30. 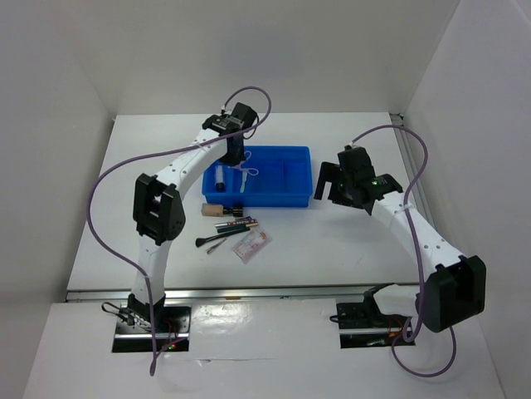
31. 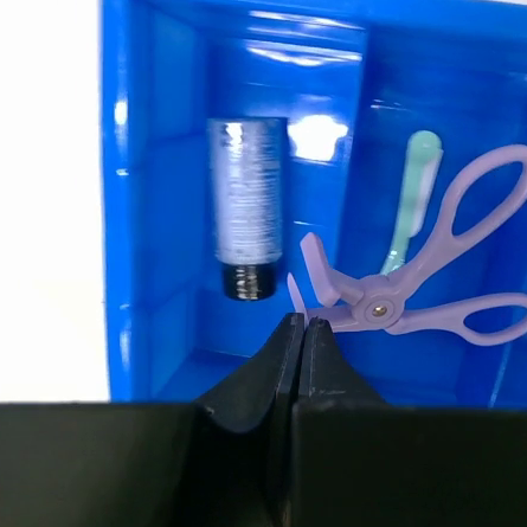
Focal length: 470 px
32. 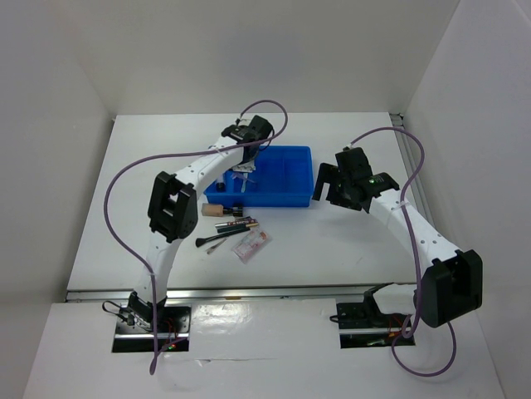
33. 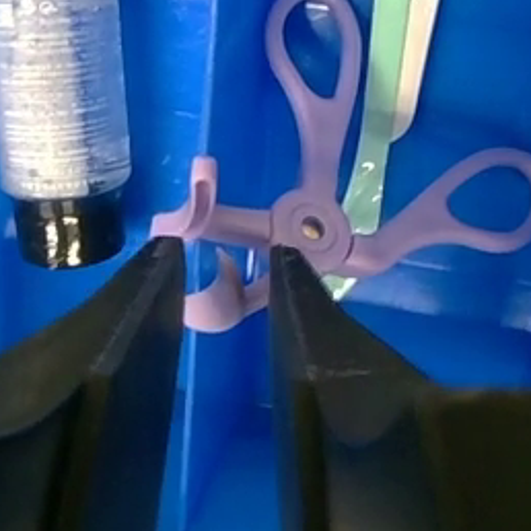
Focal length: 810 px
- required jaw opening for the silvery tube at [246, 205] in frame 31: 1.3 inches.
